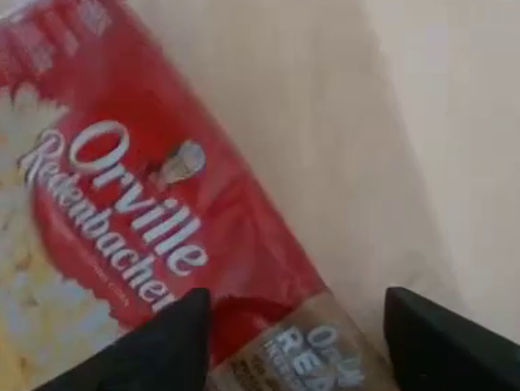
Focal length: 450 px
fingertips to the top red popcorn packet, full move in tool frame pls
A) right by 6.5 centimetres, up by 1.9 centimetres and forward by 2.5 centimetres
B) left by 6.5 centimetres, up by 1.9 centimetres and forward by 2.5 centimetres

B) left by 6.5 centimetres, up by 1.9 centimetres and forward by 2.5 centimetres

